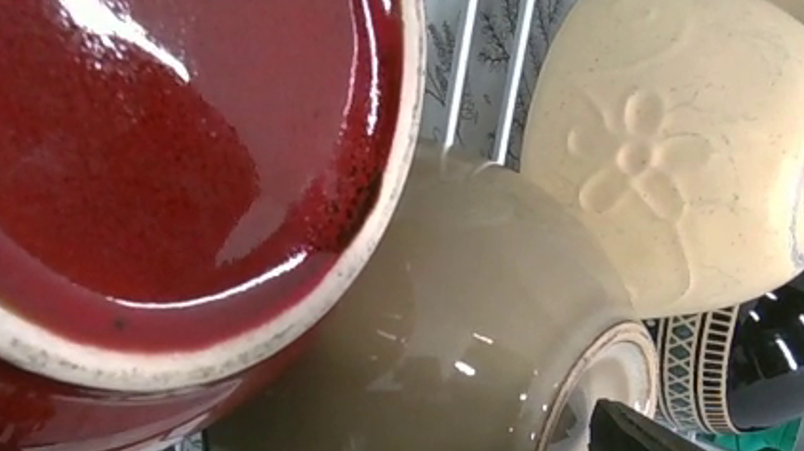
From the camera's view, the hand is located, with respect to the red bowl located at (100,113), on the right.
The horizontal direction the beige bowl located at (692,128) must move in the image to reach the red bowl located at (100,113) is left.
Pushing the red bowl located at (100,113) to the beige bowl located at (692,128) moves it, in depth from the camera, farther
